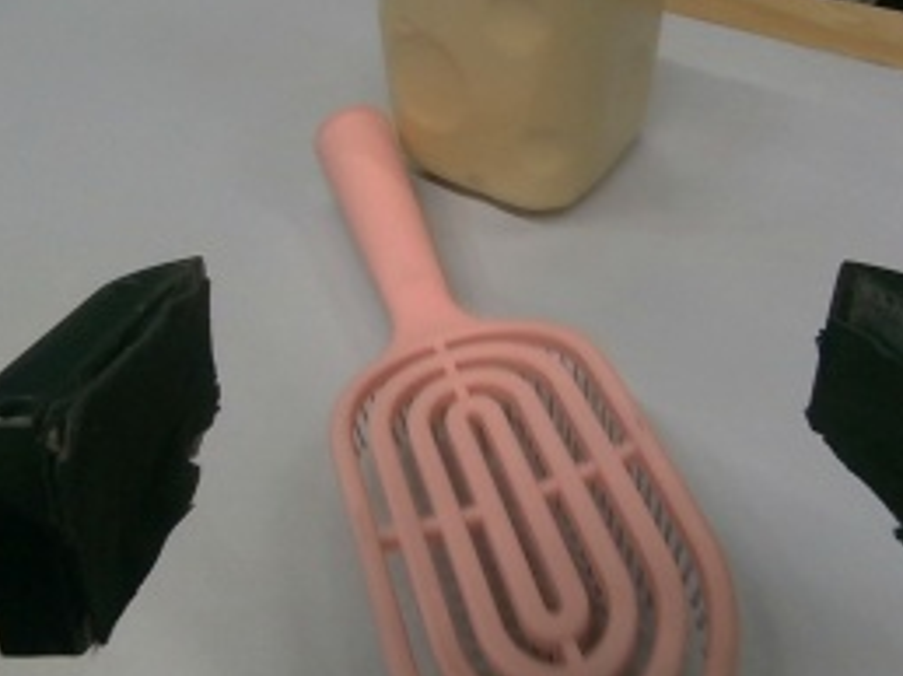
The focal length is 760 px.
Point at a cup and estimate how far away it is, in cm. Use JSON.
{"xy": [523, 12], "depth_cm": 22.5}
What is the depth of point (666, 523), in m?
0.167
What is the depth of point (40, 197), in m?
0.317
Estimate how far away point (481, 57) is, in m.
0.243
